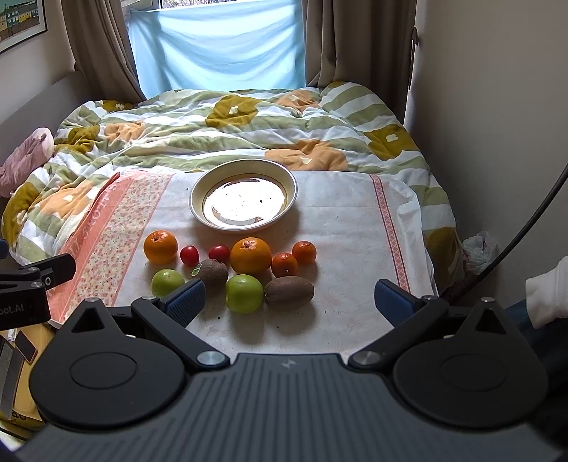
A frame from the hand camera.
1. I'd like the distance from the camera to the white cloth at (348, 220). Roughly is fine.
47 cm
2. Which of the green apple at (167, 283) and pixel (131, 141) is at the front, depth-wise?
the green apple at (167, 283)
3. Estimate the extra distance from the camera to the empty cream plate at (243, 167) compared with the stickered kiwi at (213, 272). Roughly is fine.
20 cm
